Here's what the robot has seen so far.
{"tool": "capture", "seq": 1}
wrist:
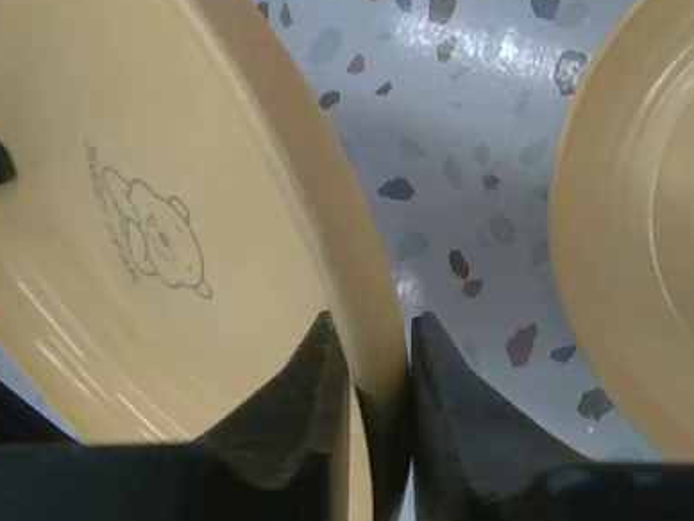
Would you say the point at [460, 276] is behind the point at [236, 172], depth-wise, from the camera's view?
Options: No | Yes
Yes
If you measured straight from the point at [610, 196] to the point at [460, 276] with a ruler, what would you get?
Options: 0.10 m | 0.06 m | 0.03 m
0.10 m
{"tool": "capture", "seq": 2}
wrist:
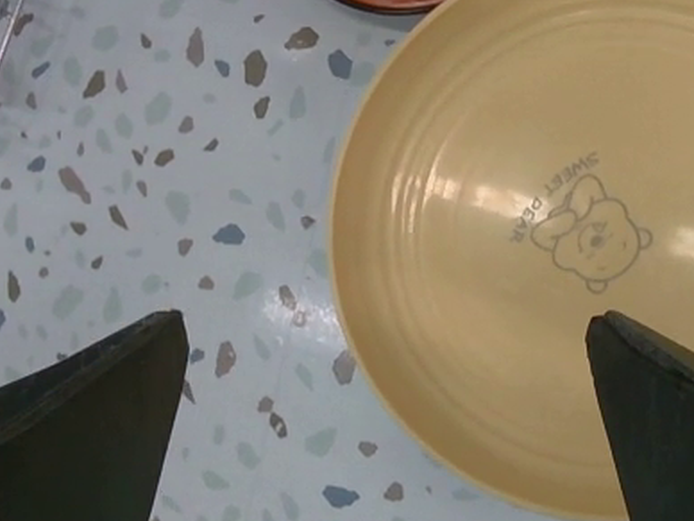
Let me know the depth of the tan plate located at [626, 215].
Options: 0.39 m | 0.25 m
0.25 m
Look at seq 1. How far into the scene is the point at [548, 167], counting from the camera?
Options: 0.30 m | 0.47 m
0.30 m
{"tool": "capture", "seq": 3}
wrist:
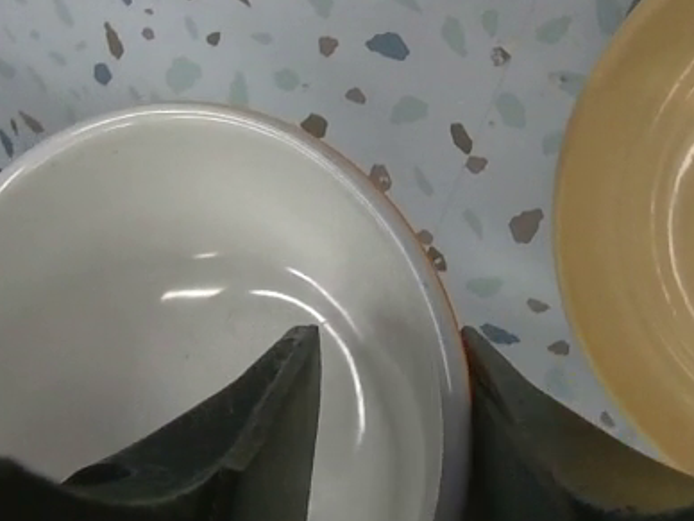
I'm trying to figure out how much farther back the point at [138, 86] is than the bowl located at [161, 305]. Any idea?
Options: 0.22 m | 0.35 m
0.22 m
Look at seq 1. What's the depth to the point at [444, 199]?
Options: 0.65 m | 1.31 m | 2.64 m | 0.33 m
0.33 m
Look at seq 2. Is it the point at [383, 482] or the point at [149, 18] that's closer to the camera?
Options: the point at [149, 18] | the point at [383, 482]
the point at [383, 482]
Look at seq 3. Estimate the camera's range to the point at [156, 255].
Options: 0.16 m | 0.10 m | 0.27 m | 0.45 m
0.16 m
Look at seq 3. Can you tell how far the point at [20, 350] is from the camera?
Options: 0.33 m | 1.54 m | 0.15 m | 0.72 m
0.15 m
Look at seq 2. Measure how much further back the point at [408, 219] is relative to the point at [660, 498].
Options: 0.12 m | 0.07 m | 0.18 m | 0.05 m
0.18 m
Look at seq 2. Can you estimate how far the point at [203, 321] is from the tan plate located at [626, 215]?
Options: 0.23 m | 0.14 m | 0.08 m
0.23 m
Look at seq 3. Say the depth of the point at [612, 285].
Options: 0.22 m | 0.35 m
0.22 m
